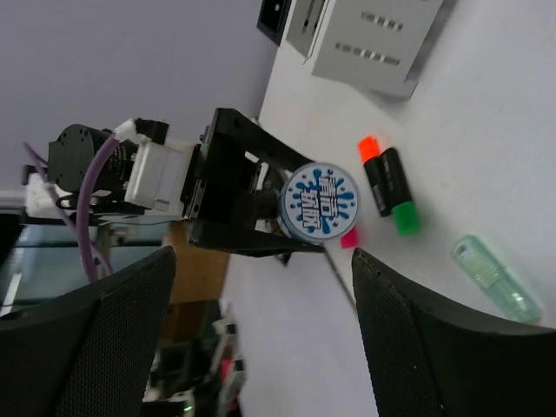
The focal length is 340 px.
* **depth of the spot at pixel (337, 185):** 0.272 metres.
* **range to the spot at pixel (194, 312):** 3.728 metres.
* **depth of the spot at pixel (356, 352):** 0.460 metres.
